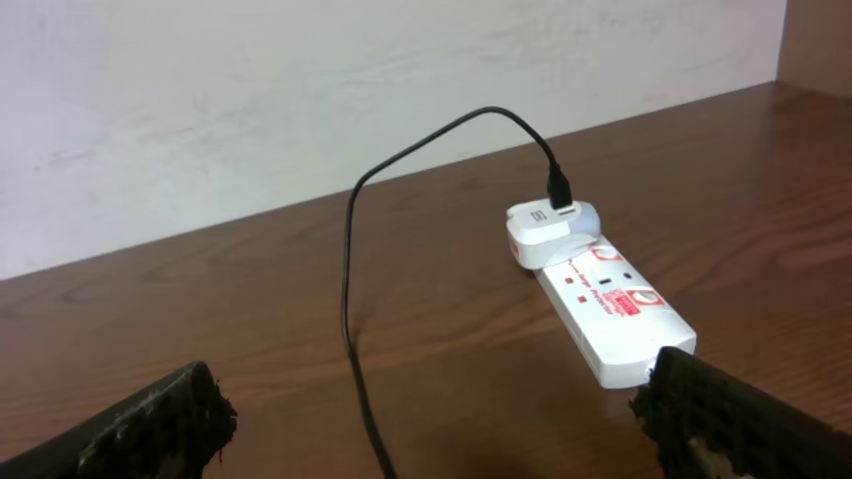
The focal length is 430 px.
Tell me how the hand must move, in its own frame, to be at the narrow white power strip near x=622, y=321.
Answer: right 12.9 cm, down 9.4 cm, forward 16.1 cm
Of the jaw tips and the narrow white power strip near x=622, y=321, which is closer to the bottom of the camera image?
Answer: the jaw tips
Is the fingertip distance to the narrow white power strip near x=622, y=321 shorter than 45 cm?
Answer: yes
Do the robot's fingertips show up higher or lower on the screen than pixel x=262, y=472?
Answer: higher
